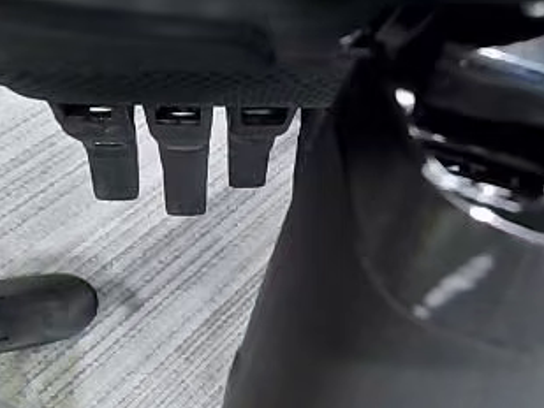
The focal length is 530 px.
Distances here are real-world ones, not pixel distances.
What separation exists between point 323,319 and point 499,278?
0.081ft

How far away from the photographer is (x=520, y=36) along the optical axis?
0.215 feet

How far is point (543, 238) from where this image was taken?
6.7cm

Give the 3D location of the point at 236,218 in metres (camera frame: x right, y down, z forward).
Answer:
(-0.044, 0.017, 0.658)

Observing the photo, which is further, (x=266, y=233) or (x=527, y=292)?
(x=266, y=233)

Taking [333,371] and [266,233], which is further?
[266,233]

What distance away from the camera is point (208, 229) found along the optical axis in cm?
64.3

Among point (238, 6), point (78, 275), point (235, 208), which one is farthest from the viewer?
point (235, 208)

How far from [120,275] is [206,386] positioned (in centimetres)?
16.6

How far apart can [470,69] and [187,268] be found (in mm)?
585

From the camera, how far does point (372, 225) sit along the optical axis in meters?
0.071

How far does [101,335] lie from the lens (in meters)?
0.591

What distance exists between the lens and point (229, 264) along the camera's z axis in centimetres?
65.4

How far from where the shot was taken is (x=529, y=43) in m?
0.066

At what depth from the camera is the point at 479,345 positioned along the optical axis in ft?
0.242

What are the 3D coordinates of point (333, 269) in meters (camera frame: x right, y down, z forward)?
(0.009, 0.009, 0.076)

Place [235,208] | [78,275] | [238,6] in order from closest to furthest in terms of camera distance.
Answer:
[238,6]
[78,275]
[235,208]

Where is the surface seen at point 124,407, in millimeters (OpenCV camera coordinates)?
(-162, 220, 599)

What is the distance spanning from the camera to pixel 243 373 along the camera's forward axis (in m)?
0.100

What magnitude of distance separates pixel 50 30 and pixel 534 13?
0.059 metres

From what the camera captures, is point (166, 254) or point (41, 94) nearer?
point (41, 94)

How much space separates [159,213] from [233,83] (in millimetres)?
556
